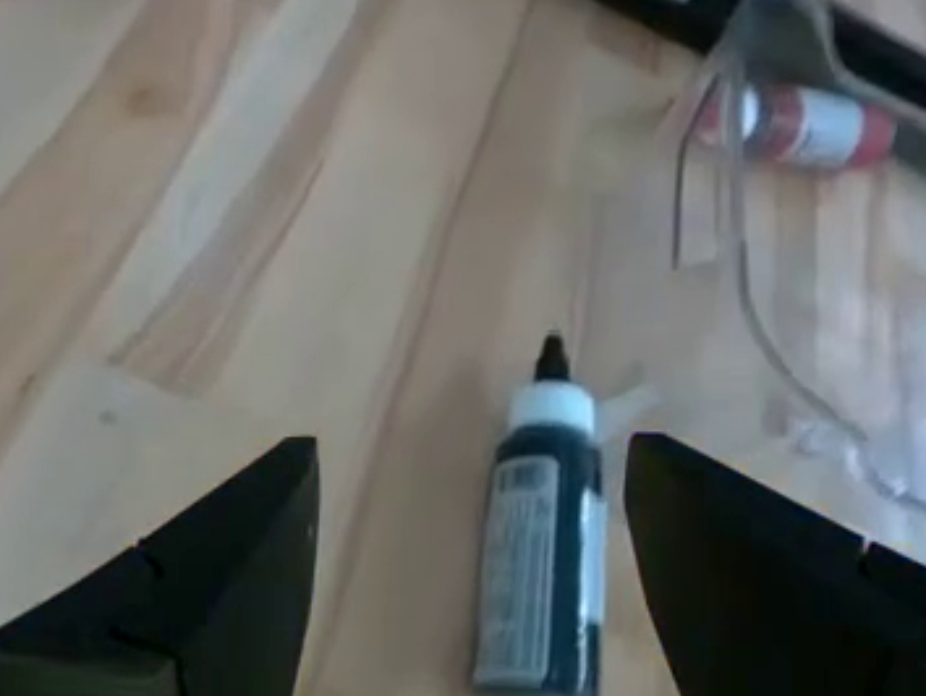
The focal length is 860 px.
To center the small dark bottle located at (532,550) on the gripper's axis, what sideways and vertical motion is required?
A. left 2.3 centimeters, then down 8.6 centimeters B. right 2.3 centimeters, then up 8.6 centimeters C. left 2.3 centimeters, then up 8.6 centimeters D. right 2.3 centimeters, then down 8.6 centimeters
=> D
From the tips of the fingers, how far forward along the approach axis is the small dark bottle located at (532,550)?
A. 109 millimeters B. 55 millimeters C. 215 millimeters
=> A
